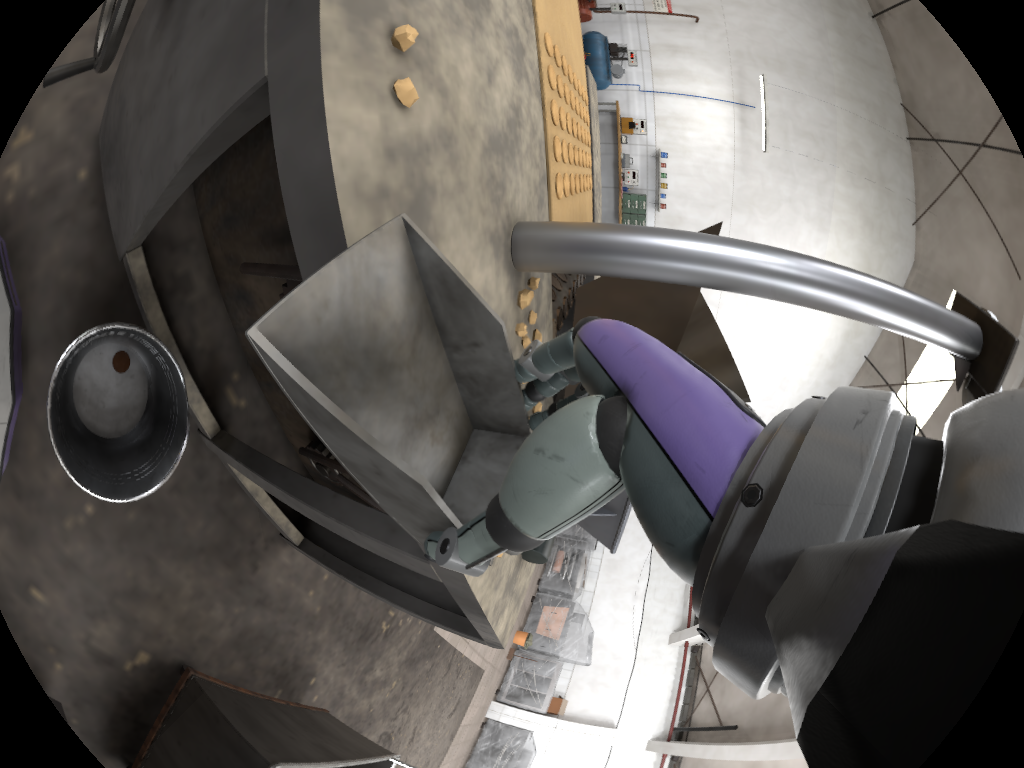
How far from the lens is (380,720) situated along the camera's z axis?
1.423 metres

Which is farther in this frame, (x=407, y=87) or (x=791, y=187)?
(x=791, y=187)

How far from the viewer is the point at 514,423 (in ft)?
0.696

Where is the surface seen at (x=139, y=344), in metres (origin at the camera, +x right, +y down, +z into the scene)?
(-0.772, -0.082, 0.385)

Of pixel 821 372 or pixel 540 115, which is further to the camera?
pixel 821 372

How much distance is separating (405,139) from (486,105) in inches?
6.03

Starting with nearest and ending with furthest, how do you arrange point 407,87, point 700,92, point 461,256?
point 407,87 < point 461,256 < point 700,92

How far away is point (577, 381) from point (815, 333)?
25.141ft

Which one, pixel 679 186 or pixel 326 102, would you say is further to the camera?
pixel 679 186

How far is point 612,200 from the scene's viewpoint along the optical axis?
16.568 ft

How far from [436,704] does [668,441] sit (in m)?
4.076

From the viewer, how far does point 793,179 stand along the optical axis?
11.588 ft

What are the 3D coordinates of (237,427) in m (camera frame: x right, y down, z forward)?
(-0.842, 0.133, 0.789)

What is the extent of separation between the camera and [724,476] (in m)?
0.051

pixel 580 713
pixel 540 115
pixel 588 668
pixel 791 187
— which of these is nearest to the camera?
pixel 540 115

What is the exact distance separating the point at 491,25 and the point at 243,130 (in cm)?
27.9

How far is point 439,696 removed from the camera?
2367mm

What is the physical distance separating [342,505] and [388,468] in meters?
0.469

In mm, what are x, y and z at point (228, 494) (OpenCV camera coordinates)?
(-884, 345, 750)

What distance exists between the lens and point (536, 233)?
36.6 centimetres

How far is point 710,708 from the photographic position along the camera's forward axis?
440.4 cm

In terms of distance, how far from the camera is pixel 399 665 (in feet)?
5.600

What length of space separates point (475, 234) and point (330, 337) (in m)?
0.226
